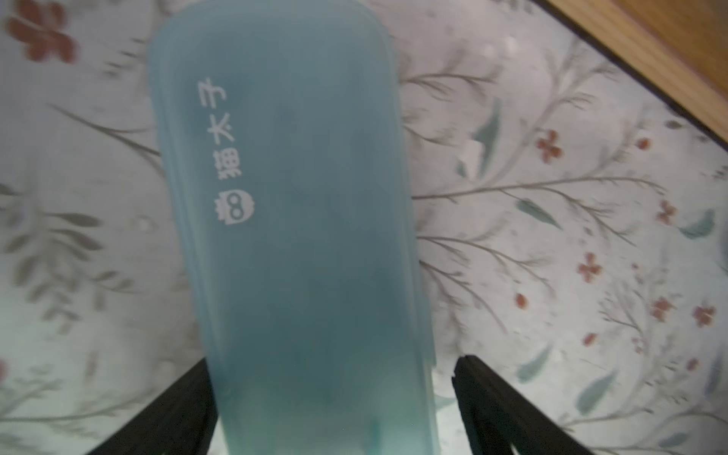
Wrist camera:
I need to know: is the point at (x=112, y=169) over 17 cm from the camera? Answer yes or no.
Answer:
no
Work out how far the point at (x=52, y=126) is from the camera's viewpoint.
Answer:
7.9 cm
The point at (x=544, y=368): more than 24 cm from the lens or not? Answer yes or no.
Answer:
no
Need depth of the point at (x=525, y=399) from the camera.
Answer:
6.9 cm
Guess how far the point at (x=77, y=389) is from the lens.
Answer:
8.6 cm
Checking: how far is the point at (x=77, y=389) from the point at (x=544, y=368)?
Answer:
18.9 cm
